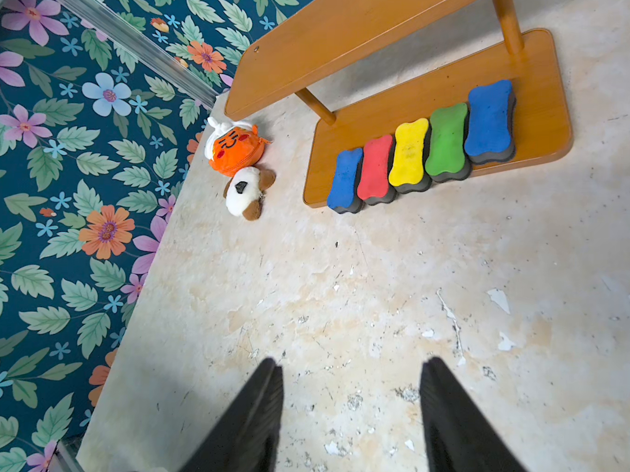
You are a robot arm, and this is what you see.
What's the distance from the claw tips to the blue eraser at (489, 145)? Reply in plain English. Distance from the claw tips to the blue eraser at (489, 145) is estimated at 0.224 m.
